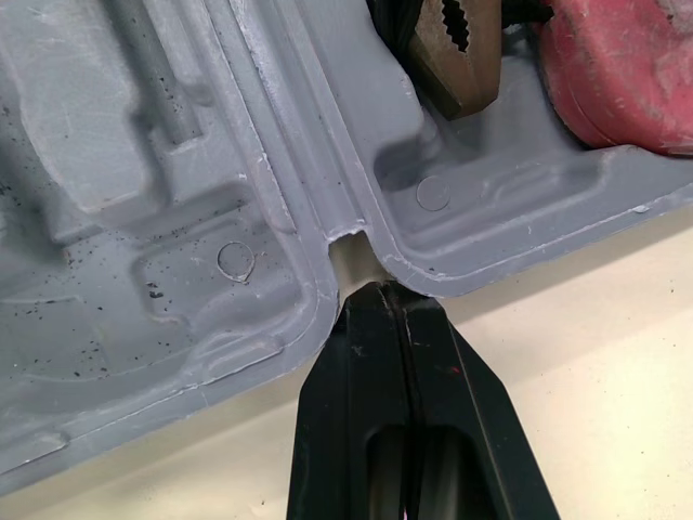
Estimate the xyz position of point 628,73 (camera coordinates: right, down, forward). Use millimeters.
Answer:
(53, -36, 80)

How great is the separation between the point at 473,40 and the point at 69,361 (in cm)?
11.0

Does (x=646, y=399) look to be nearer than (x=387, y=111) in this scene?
No

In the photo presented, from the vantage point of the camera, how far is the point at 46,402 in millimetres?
88

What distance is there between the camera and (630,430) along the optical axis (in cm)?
11.5

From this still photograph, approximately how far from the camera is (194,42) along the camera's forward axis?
0.265ft

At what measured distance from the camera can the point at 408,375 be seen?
0.210ft

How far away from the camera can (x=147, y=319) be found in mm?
97

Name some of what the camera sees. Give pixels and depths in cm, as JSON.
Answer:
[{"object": "pink tape measure", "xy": [628, 75], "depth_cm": 8.0}]

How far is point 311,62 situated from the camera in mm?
81

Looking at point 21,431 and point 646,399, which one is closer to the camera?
point 21,431

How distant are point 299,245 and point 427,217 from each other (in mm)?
34

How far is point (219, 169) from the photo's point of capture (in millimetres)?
90

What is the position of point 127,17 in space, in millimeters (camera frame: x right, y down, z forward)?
(-44, -49, 84)

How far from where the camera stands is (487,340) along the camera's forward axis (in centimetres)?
10.8

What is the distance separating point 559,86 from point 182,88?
3.14 inches

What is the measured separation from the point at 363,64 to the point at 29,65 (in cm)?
6.4
